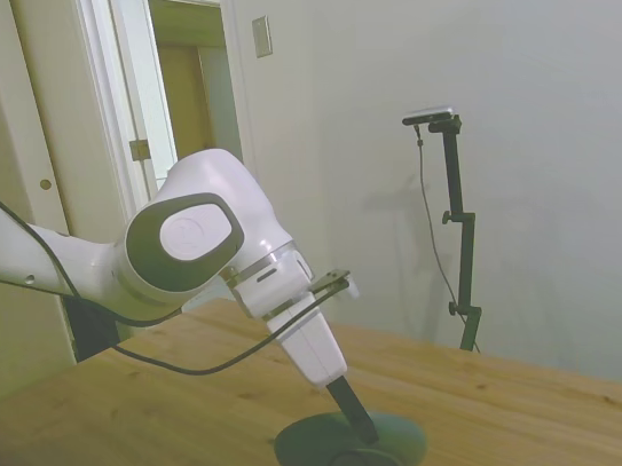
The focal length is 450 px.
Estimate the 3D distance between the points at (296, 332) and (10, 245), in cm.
28.0
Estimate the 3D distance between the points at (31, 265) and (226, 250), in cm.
19.1
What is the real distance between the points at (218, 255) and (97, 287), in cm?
15.0
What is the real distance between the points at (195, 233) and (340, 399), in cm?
21.9
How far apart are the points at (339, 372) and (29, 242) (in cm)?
32.9
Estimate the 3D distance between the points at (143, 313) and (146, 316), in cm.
1.2
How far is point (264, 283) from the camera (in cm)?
42.4
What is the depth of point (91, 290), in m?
0.466
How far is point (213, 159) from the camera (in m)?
0.458
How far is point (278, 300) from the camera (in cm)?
40.4
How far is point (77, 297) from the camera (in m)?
0.471
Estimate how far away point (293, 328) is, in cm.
39.5
